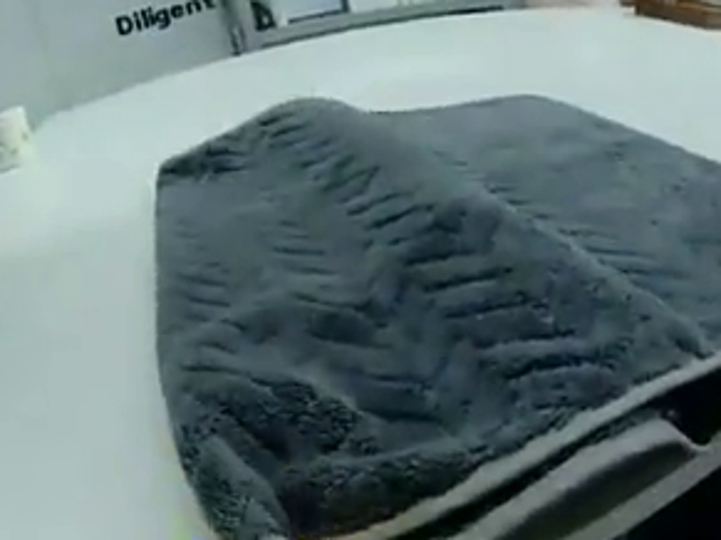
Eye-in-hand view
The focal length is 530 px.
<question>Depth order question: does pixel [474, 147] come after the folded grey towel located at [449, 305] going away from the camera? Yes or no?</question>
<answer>yes</answer>
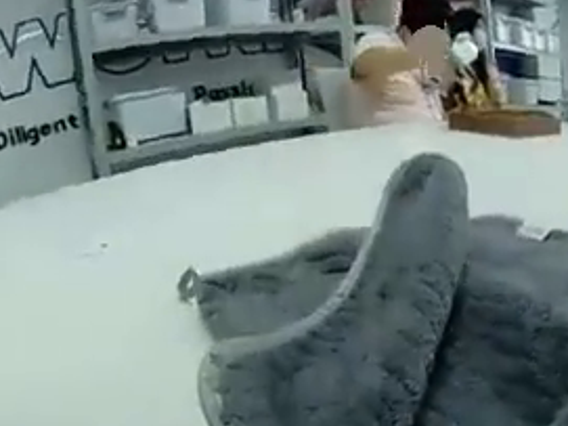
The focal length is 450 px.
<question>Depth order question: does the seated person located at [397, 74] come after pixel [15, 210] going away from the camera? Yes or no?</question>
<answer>yes</answer>
